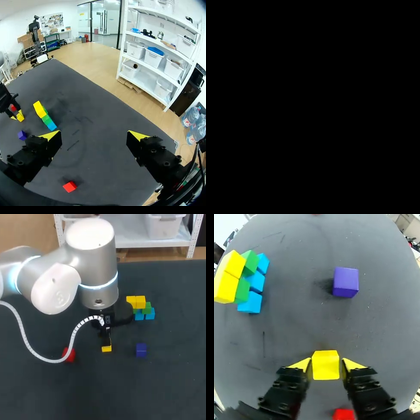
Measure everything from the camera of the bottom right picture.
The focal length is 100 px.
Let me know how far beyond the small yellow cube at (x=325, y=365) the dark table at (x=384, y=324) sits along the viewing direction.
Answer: 3.0 cm
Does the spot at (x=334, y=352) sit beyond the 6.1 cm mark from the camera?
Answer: Yes
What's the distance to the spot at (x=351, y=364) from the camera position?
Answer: 8.3 cm
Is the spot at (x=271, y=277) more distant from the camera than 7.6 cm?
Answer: Yes
